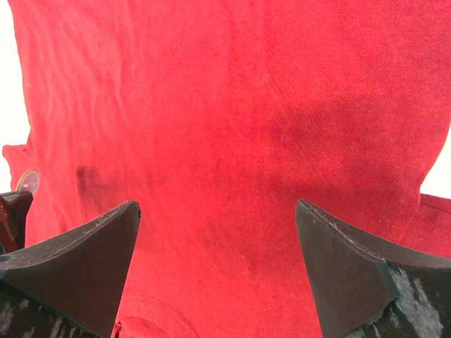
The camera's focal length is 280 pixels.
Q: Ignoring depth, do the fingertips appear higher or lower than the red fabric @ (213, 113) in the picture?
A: lower
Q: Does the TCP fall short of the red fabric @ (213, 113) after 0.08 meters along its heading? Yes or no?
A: yes
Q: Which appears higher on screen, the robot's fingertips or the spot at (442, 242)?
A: the robot's fingertips
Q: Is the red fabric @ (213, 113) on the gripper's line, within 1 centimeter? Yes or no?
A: no
